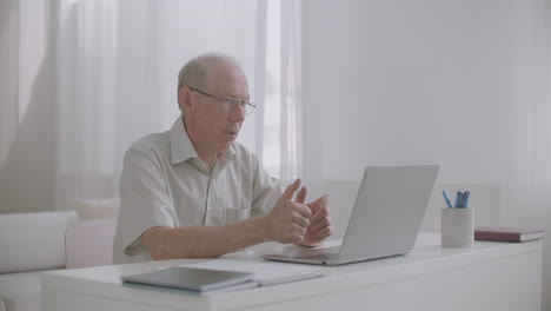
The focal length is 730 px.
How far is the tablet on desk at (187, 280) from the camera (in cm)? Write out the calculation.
Edges: (125, 275), (238, 285)
Real size ≈ 18.4 cm
Apparent size = √((238 - 125)² + (285 - 275)²) = 113 px
Depth = focal length · real size / apparent size = 730 · 18.4 / 113 = 118.9 cm
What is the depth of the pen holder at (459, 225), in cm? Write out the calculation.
Edges: (457, 208), (457, 247)
Real size ≈ 10.4 cm
Apparent size = 247 - 208 = 39 px
Depth = focal length · real size / apparent size = 730 · 10.4 / 39 = 194.7 cm
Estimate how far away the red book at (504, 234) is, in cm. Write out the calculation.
Edges: (474, 234), (543, 234)
Real size ≈ 19.7 cm
Apparent size = 543 - 474 = 69 px
Depth = focal length · real size / apparent size = 730 · 19.7 / 69 = 208.4 cm
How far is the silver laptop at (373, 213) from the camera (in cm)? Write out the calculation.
Edges: (263, 256), (438, 166)
Real size ≈ 43.1 cm
Apparent size = √((438 - 263)² + (256 - 166)²) = 197 px
Depth = focal length · real size / apparent size = 730 · 43.1 / 197 = 159.7 cm
